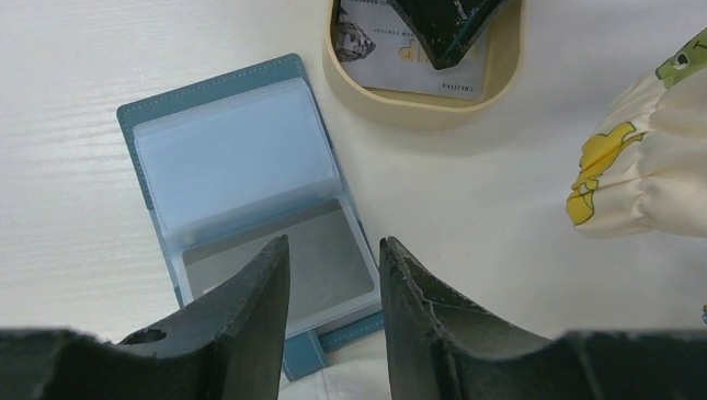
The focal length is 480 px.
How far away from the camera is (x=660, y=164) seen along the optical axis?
5.07 inches

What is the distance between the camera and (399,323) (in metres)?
0.100

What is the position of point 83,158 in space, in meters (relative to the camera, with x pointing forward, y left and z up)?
(0.247, 0.144, 0.022)

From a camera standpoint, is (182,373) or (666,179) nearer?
(182,373)

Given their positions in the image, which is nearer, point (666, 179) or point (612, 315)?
point (666, 179)

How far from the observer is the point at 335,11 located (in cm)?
26.2

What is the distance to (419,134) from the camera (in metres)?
0.274

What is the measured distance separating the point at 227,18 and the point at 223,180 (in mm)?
97

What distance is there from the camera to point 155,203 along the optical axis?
9.44 inches

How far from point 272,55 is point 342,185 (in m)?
0.085

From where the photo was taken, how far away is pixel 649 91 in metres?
0.154

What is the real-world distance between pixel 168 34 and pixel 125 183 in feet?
0.288

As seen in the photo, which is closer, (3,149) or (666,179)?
(666,179)

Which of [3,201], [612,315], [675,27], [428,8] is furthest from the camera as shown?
[675,27]

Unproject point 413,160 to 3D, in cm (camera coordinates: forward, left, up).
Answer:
(27.1, -3.4, 2.3)

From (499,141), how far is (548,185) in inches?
1.52

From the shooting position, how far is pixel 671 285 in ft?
0.924

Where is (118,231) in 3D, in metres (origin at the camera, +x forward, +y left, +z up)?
(0.244, 0.123, -0.017)

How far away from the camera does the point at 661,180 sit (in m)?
0.128

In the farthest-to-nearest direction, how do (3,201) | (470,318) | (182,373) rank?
1. (3,201)
2. (470,318)
3. (182,373)

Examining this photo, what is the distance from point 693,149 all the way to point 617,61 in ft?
0.680

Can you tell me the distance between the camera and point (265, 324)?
96 mm

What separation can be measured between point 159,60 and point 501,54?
190 millimetres
